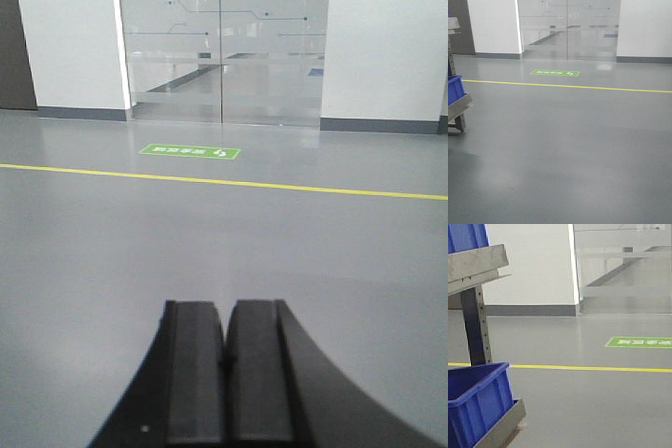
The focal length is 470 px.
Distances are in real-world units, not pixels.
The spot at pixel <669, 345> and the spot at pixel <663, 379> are 0.64 meters apart.
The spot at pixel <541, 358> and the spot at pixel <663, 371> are 0.89 meters apart.
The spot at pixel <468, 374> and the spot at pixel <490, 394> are 0.18 meters apart.
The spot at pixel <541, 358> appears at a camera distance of 3.26 meters.
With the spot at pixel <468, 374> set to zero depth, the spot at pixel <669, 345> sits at 1.58 meters.
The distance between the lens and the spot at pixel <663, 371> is 2.80 meters.
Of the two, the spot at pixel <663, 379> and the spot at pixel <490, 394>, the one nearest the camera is the spot at pixel <490, 394>.
